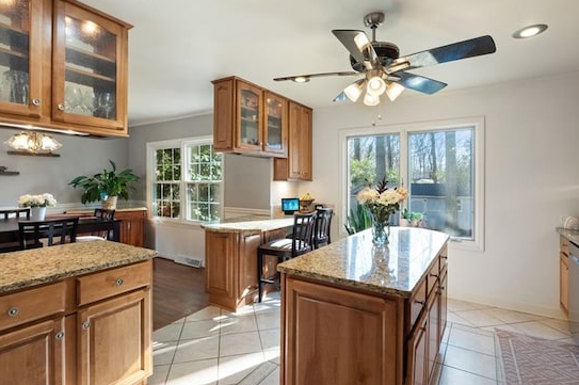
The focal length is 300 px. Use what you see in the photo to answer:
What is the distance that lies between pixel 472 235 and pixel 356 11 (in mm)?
2943

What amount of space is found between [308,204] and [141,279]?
9.46 ft

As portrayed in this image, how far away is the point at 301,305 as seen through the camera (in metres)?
1.57

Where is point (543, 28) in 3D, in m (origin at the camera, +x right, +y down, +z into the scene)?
(1.77, -1.15, 2.01)

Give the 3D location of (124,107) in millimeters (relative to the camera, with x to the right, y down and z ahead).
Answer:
(-1155, -602, 2102)

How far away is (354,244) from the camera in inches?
85.8

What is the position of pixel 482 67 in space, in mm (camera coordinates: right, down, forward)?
(1839, -1191, 2780)

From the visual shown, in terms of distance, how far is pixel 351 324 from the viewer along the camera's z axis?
1425mm

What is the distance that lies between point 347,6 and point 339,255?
1530mm

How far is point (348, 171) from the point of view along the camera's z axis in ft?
14.2

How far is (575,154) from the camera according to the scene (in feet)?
9.60

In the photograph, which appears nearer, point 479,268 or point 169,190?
point 479,268

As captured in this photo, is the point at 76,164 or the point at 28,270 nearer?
the point at 28,270

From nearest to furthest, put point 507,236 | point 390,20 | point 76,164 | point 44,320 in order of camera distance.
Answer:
point 44,320 < point 390,20 < point 507,236 < point 76,164

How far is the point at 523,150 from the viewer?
3.16 meters

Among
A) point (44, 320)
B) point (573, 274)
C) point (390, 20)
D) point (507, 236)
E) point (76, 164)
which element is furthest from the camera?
point (76, 164)

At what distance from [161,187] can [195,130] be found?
55.3 inches

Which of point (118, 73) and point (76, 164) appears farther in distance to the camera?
point (76, 164)

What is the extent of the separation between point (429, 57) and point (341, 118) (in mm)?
2513

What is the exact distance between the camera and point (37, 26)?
165 cm

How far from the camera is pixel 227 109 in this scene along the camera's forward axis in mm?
3189

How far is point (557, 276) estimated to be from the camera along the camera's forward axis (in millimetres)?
3063

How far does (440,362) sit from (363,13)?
8.60ft
